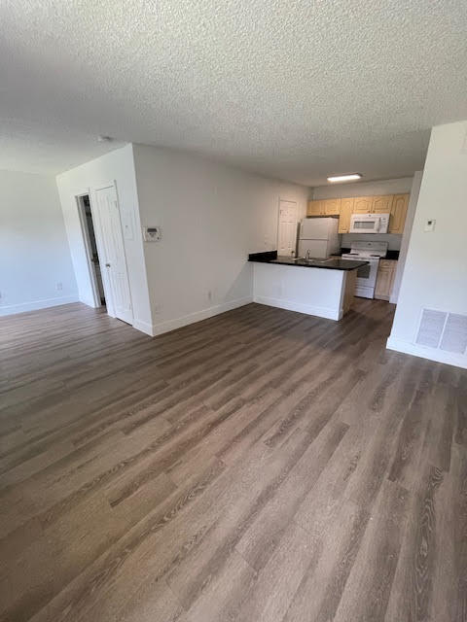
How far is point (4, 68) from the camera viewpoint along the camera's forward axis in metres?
1.67

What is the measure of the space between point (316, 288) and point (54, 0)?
4227 mm

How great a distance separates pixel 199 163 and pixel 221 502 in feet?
13.6

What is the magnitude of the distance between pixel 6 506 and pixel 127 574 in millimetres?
890

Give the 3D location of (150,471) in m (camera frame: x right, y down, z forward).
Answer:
(-0.55, 1.06, 1.67)

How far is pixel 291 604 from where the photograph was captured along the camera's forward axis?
1.06 m

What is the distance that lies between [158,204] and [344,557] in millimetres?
3807

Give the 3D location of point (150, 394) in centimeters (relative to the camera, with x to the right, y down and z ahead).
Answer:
(-81, 81, 246)

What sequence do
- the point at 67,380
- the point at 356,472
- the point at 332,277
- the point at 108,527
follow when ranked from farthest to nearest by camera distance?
the point at 332,277 → the point at 67,380 → the point at 356,472 → the point at 108,527

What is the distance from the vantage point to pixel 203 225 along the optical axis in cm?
415

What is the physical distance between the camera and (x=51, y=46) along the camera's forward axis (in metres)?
1.50

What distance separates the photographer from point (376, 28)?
1368 mm

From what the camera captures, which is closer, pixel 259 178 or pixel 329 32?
pixel 329 32

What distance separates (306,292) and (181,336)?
2.45 metres

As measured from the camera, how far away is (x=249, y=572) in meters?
1.16

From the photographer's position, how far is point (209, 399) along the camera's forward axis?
2359mm

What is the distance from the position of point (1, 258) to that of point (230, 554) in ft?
19.0

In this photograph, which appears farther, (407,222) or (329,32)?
(407,222)

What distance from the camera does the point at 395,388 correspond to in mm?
2512

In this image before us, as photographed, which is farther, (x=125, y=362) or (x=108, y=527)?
(x=125, y=362)

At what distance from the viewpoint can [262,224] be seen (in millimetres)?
5320

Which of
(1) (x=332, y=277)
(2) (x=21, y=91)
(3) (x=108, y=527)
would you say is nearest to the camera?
(3) (x=108, y=527)

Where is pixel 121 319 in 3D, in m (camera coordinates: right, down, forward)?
(-1.98, 0.15, 4.45)
